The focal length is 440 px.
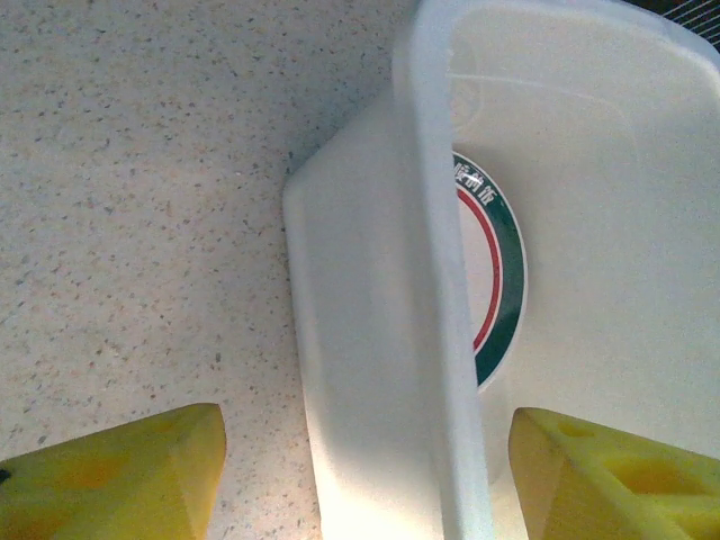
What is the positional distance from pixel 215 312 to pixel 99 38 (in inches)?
6.63

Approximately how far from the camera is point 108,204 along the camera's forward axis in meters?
0.242

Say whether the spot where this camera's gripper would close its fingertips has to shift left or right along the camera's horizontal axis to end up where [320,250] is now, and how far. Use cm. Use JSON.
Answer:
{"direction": "left", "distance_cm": 2.3}

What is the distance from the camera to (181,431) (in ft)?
0.250

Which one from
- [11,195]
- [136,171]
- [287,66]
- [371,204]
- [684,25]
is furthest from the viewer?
[684,25]

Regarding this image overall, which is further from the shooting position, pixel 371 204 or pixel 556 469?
pixel 371 204

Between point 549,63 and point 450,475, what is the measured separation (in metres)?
0.186

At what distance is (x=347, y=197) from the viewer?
0.201 meters

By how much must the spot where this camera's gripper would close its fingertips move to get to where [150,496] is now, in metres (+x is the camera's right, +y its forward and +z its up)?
(-0.032, -0.029, 0.001)

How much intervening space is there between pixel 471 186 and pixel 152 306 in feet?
0.745

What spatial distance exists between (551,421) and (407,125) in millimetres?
93

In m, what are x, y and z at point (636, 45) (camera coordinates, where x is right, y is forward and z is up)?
(0.126, 0.198, 0.102)

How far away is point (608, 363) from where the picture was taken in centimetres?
27.3

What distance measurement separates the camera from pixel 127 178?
0.248m

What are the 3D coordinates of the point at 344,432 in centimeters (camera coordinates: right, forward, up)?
(-0.8, 23.0, -8.6)

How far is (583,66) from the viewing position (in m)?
0.210

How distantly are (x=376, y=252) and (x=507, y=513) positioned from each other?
12.60 inches

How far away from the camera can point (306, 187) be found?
251 mm

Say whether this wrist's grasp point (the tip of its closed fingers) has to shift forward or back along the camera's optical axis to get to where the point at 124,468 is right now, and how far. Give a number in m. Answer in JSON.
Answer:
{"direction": "back", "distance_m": 0.026}

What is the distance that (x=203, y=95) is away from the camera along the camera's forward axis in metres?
0.271

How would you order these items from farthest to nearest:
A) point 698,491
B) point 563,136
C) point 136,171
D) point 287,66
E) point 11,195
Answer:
1. point 287,66
2. point 563,136
3. point 136,171
4. point 11,195
5. point 698,491

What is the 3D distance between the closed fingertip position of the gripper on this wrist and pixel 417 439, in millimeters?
81

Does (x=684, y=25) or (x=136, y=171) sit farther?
(x=684, y=25)

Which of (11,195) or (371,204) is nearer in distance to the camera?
(371,204)

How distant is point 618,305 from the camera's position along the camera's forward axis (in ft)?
0.885

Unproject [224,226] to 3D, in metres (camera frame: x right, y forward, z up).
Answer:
(-0.085, 0.274, 0.027)

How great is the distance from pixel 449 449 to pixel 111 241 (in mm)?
211
